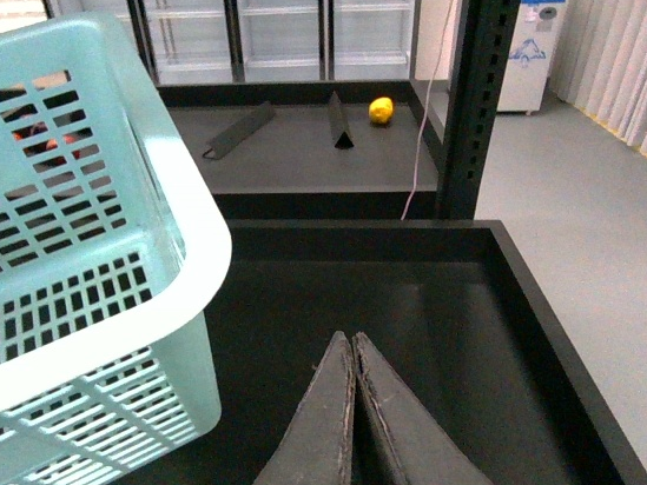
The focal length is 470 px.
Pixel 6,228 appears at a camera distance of 35.3 centimetres.
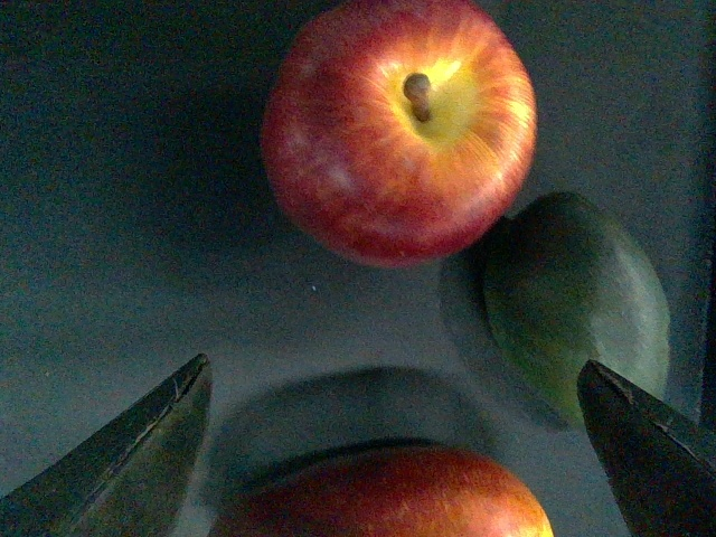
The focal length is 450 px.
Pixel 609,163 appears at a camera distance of 19.7 centimetres.
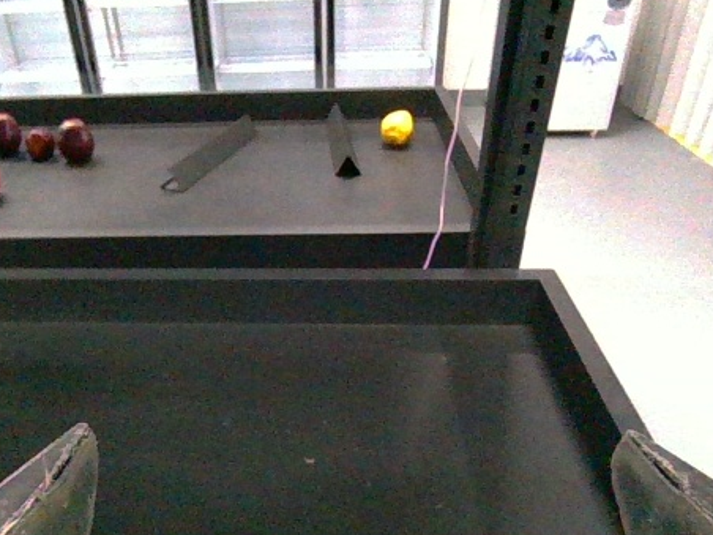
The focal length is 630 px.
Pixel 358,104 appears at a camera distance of 150.5 centimetres.
